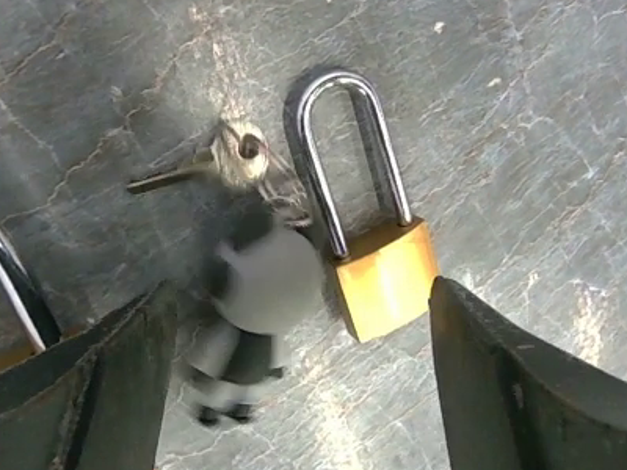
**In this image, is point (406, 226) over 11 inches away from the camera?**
No

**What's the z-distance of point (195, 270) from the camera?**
It's 0.16 metres away.

